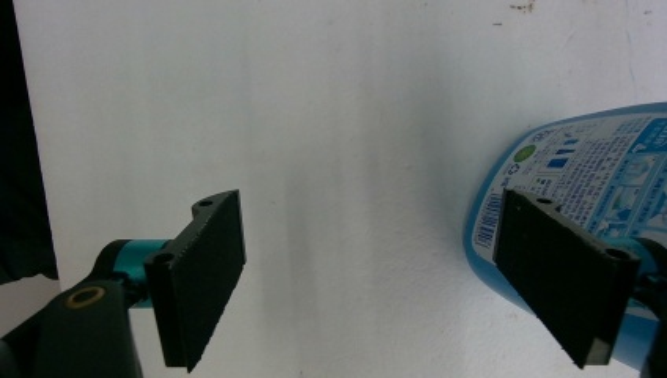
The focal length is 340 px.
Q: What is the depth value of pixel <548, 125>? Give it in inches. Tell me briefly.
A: Approximately 6.8 inches.
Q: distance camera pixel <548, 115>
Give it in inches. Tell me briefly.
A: Its depth is about 7.3 inches.
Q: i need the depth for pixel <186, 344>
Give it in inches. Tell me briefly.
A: Close to 2.7 inches.
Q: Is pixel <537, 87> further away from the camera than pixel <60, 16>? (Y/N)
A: Y.
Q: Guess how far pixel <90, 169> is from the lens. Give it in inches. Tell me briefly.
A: Looks like 6.0 inches.
